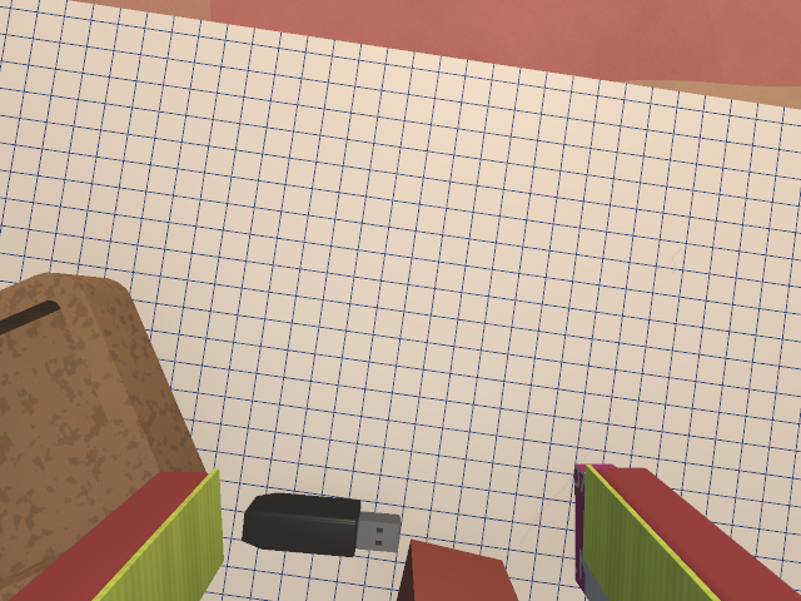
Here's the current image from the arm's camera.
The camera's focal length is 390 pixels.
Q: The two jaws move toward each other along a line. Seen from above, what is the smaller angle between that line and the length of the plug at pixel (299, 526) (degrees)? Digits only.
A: 6
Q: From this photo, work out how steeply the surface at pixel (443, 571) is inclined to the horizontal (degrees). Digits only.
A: 90
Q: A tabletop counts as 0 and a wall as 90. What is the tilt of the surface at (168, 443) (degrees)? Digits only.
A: 90
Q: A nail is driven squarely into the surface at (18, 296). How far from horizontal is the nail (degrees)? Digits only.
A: 90
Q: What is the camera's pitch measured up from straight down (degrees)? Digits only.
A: 1
